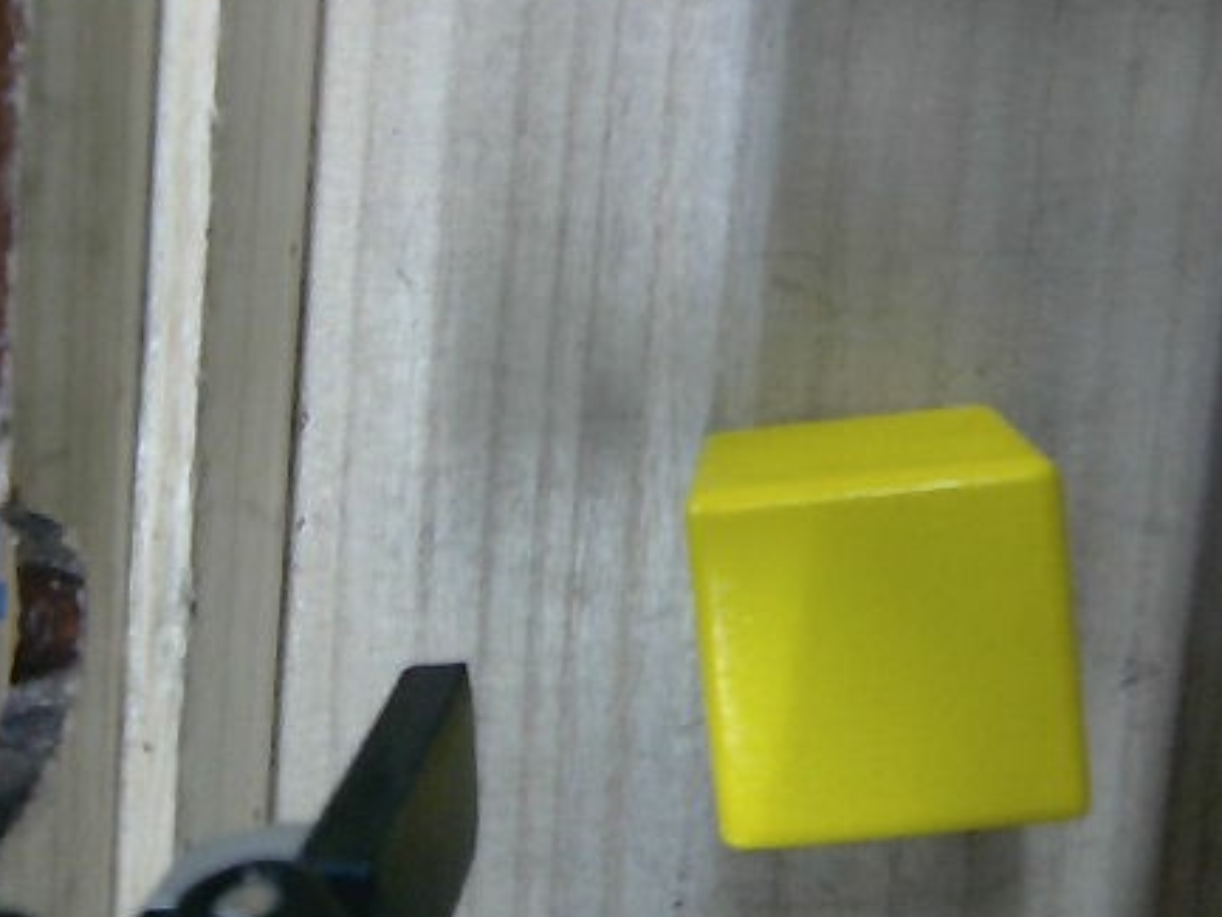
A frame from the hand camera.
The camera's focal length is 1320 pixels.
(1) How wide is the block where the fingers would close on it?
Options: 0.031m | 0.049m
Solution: 0.049m
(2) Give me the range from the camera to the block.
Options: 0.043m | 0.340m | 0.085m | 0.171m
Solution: 0.171m
